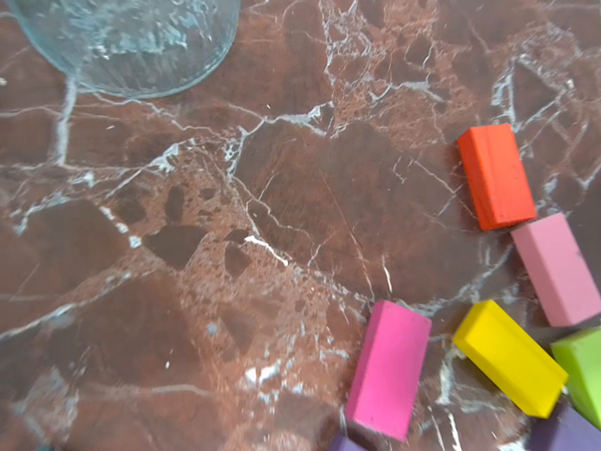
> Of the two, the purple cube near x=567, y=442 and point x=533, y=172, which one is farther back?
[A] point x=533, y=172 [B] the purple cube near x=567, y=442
[A]
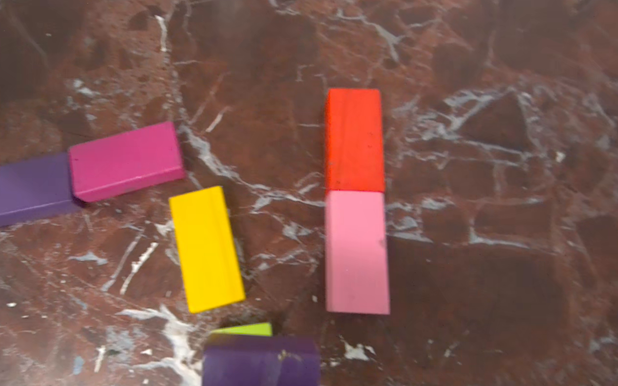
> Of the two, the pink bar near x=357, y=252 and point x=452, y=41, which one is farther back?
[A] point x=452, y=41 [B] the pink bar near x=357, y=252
[A]
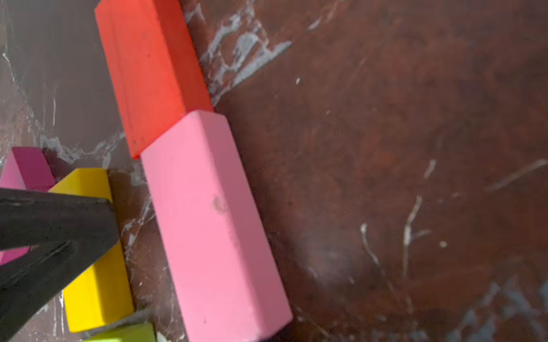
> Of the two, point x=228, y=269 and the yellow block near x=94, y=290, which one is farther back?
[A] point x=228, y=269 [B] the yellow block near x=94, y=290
[B]
